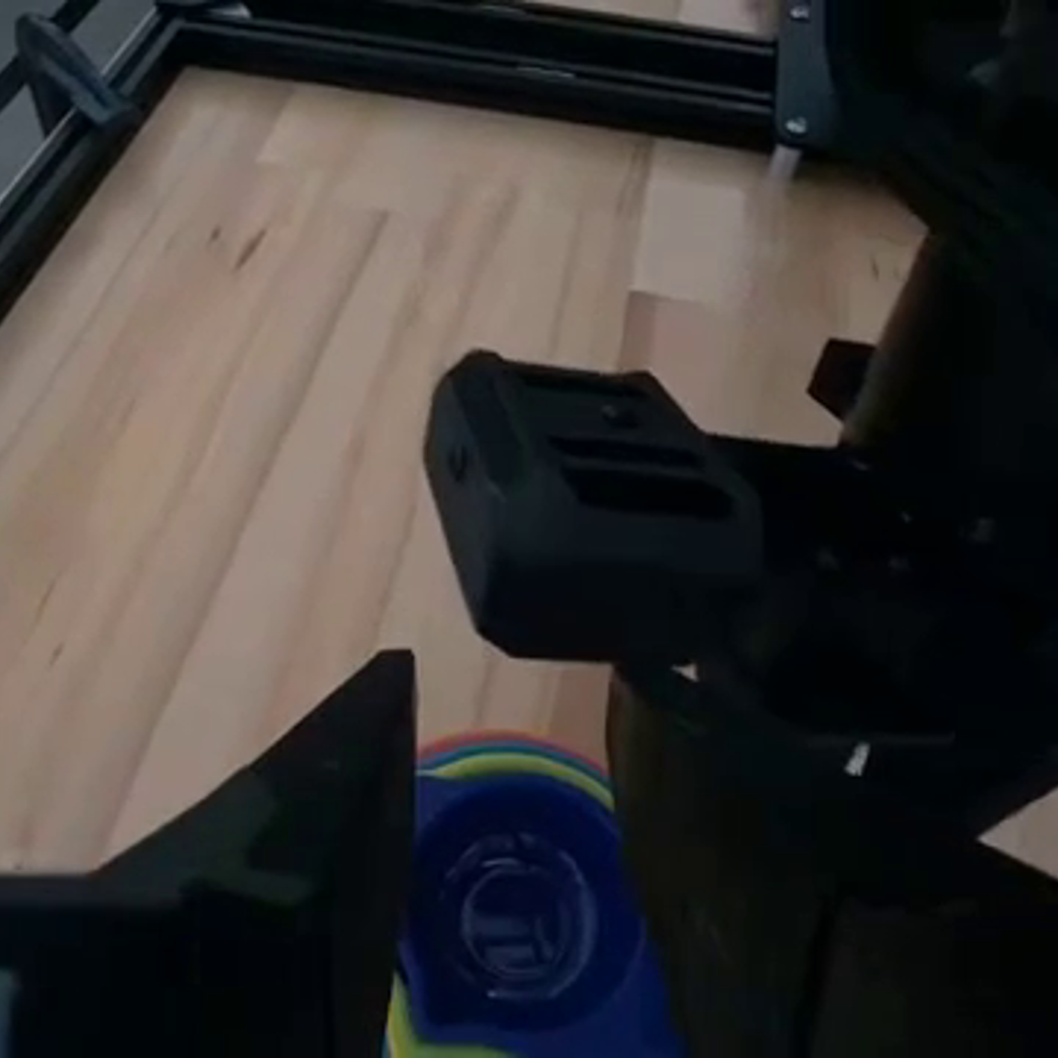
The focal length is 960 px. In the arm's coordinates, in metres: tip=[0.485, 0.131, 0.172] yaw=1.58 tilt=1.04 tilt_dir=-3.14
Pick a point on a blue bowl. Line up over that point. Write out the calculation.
Blue bowl: pixel (509, 927)
Going straight down, the gripper lands at: (490, 971)
Offset right in the image: about 0.005 m
Offset up in the image: about 0.010 m
Image right, in the arm's axes = (cos(yaw), sin(yaw)) = (cos(1.58), sin(1.58)) = (-0.009, 1.000)
Image up, in the arm's axes = (-sin(yaw), cos(yaw)) = (-1.000, -0.009)
Move = offset right * image right + offset up * image up = 0.005 * (-0.009, 1.000) + 0.010 * (-1.000, -0.009) = (-0.010, 0.005) m
Goal = tip + move = (0.485, 0.131) + (-0.010, 0.005) = (0.475, 0.136) m
Length of the move = sqrt((-0.010)^2 + 0.005^2) = 0.011 m
Lined up to begin with (within 0.02 m)? 0.011 < 0.02, so yes
